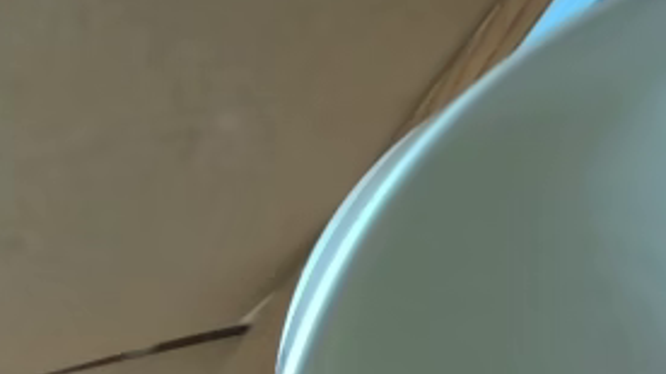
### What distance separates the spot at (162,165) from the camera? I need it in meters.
0.413 m.

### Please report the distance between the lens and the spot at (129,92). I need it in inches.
13.2 in.

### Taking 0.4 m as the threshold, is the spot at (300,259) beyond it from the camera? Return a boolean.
True

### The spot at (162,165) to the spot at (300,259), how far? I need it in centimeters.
29.9 cm.

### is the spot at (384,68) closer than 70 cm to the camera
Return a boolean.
True

